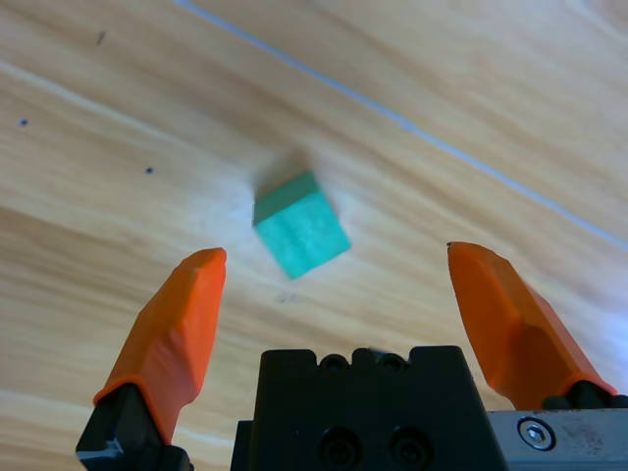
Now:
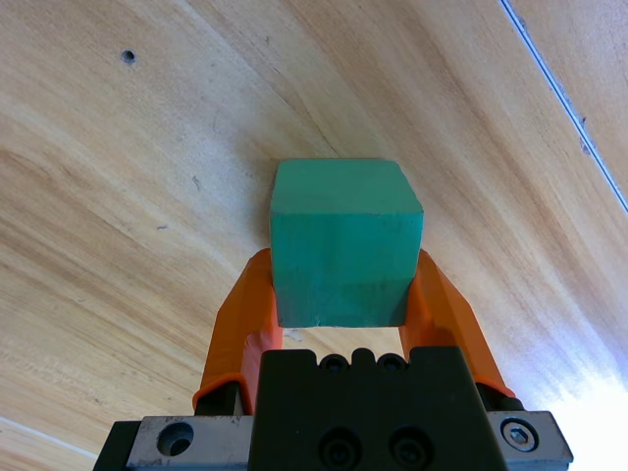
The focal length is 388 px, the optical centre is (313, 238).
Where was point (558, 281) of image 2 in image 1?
[441, 209]
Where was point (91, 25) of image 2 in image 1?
[128, 162]
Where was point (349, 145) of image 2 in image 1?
[275, 174]
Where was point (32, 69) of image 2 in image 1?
[106, 193]
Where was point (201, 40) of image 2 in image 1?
[181, 150]
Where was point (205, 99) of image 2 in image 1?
[192, 178]
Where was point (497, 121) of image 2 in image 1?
[349, 133]
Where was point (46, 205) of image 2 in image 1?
[128, 263]
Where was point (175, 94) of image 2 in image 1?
[177, 181]
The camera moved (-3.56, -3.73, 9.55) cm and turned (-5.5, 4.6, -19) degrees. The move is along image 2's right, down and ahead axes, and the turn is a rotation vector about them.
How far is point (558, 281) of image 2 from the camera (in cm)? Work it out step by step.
Same point in image 1: (441, 209)
Lens distortion: small
Corrected for the turn = (441, 209) rotated by (5.5, -4.6, 19) degrees = (417, 211)
Disparity in x = 417 − 558 = -141 px
Pixels from centre = 417 − 313 = 104 px
Depth = (focal length × move right − pixels from centre × move ahead) ÷ disparity = (388 × (-3.56) − 104 × 9.55) ÷ (-141) = (-1381.28 − 993.2) ÷ (-141) = -2374.48 ÷ (-141) = 16.8 cm
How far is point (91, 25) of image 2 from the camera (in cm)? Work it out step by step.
Same point in image 1: (128, 162)
Lens distortion: small
Corrected for the turn = (128, 162) rotated by (5.5, -4.6, 19) degrees = (126, 53)
Disparity in x = 126 − 91 = 35 px
Pixels from centre = 126 − 313 = -187 px
Depth = (focal length × move right − pixels from centre × move ahead) ÷ disparity = (388 × (-3.56) − (-187) × 9.55) ÷ 35 = (-1381.28 − (-1785.85)) ÷ 35 = 404.57 ÷ 35 = 11.6 cm
